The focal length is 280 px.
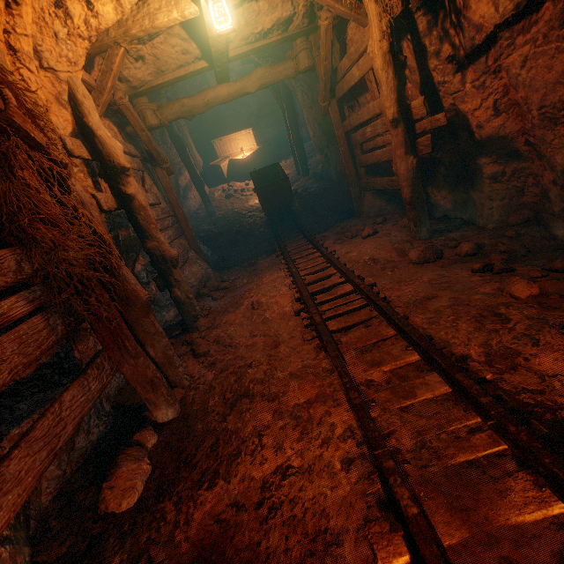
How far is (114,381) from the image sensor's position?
12.1ft

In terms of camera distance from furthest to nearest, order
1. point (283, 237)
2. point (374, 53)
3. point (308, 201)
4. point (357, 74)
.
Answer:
point (308, 201) > point (283, 237) > point (357, 74) > point (374, 53)

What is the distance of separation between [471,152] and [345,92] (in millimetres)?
3021

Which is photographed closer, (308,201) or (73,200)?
(73,200)

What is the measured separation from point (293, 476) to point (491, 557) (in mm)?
1001

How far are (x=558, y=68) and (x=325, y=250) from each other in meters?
3.65

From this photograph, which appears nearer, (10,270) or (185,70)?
(10,270)

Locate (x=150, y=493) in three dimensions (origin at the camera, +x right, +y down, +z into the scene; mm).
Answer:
(-990, 1586, 2119)

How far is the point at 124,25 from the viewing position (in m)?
3.70

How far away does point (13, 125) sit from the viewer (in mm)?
1980

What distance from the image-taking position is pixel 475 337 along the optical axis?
2273 millimetres

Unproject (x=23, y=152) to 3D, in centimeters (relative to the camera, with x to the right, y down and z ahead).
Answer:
(-190, -95, 207)

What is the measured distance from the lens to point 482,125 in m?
3.73

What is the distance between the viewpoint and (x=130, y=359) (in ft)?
8.52

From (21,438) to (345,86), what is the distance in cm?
694

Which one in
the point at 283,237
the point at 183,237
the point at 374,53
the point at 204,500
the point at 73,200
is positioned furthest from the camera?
the point at 283,237

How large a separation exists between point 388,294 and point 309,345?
4.16 feet

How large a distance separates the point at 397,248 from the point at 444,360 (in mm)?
2845

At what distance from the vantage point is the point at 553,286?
2.40 meters

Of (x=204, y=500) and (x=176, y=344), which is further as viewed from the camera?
(x=176, y=344)

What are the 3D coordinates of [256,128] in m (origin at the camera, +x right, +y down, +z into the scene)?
(-1.37, -8.10, 14.85)

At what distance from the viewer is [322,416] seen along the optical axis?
207 centimetres

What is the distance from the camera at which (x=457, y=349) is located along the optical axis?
2287 mm
